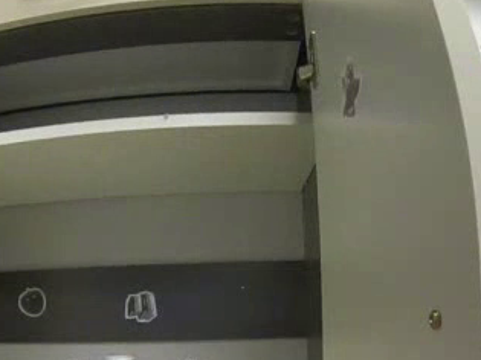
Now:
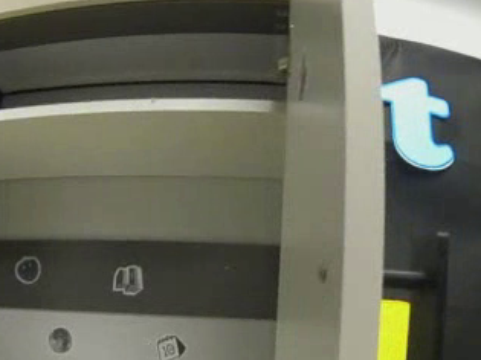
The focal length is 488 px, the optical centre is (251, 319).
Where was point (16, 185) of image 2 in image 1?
[13, 213]
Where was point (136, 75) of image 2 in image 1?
[132, 89]
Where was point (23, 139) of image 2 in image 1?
[22, 163]
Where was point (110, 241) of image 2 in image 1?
[118, 267]
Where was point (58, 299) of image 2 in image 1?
[67, 331]
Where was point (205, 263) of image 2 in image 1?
[221, 283]
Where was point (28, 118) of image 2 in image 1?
[29, 140]
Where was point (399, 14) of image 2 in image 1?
hidden
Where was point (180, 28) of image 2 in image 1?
[182, 37]
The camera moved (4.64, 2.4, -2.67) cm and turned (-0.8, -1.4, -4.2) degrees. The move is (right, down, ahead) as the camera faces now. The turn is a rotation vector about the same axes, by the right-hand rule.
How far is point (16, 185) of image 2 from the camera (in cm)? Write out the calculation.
In image 1: (13, 213)
Lens distortion: too large to triangulate
Depth ≈ 69.4 cm
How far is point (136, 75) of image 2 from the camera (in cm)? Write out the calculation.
In image 1: (132, 89)
Lens distortion: too large to triangulate
Depth ≈ 63.5 cm
